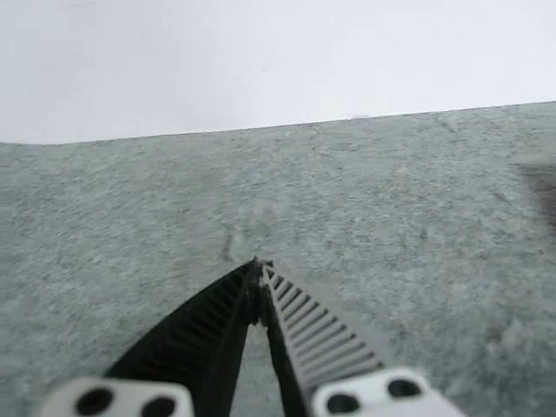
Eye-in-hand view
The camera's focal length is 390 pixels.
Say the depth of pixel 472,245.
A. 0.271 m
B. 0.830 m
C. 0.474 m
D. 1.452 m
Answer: A. 0.271 m
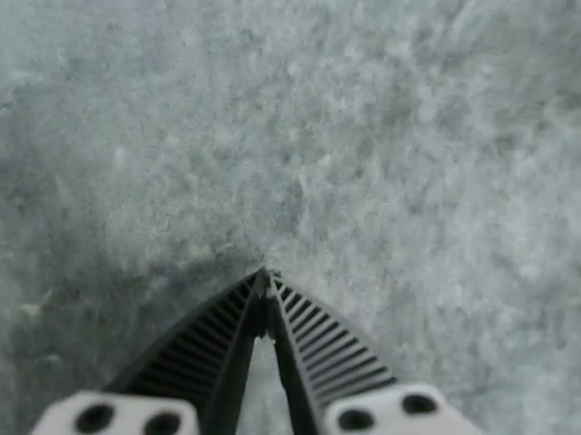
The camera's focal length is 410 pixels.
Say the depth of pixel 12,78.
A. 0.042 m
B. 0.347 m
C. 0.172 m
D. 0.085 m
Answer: C. 0.172 m
